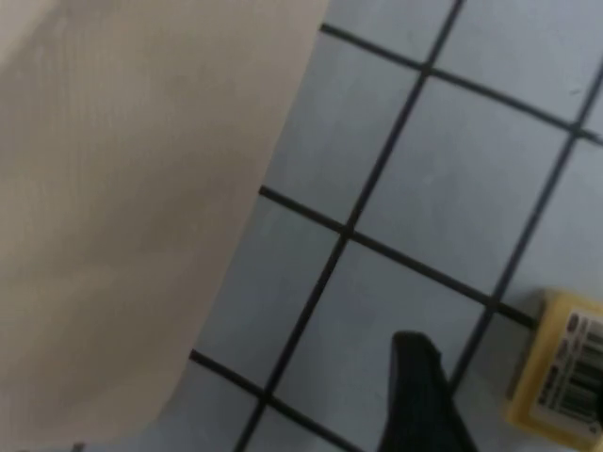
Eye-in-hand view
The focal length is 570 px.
Input: how far apart the surface at [277, 348] and the surface at [411, 137]
(in inches) Leave out the unit.
Output: 3.2
Input: How far is the surface at [163, 419] located from the surface at [591, 96]? (in inches) Leave out the unit.
Output: 6.8
Input: Depth to the surface at [420, 284], please. (in inches) Leave out the unit.
Output: 7.2
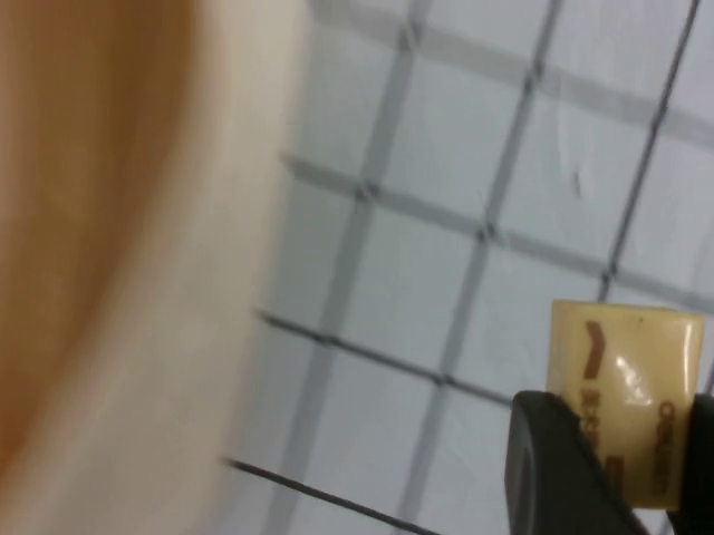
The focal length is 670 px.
Input: how far apart the eraser at [627, 391] and the surface at [632, 466]
(in inches) Leave out the unit.
Output: 0.5
Input: How far is the surface at [281, 379] located from the surface at [351, 232]? (in inches) Leave out the unit.
Output: 2.3
Input: Depth to the eraser at [627, 391], please. (in inches) Leave out the unit.
Output: 4.1
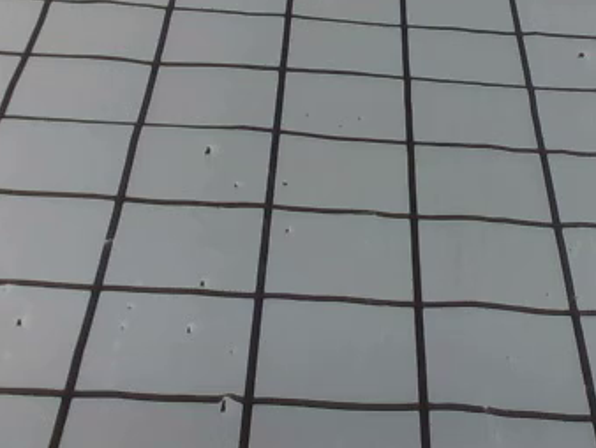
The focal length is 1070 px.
Input: how far apart the surface at [59, 25] and the surface at [254, 261]
(in inches) Leave out the unit.
Output: 6.4
Input: How far is the surface at [524, 96] located from the surface at [342, 381]? (in inches) Leave out the unit.
Output: 6.8
Input: Depth to the surface at [524, 96], please. (in inches) Leave out the unit.
Output: 17.3
